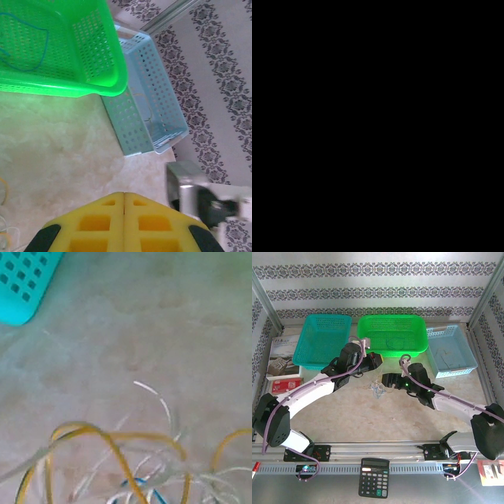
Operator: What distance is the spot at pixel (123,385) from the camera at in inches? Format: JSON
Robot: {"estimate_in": 11.4}
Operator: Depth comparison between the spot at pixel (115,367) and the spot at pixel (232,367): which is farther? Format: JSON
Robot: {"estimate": "spot at pixel (115,367)"}
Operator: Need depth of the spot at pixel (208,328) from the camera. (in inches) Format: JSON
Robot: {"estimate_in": 10.5}
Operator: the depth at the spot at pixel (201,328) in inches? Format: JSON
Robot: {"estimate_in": 10.7}
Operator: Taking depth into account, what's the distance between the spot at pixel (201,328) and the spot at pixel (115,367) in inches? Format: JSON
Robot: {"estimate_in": 2.4}
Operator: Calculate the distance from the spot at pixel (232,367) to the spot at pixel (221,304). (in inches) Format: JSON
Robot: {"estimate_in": 1.6}
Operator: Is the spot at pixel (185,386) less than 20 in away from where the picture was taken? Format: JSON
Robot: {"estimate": true}
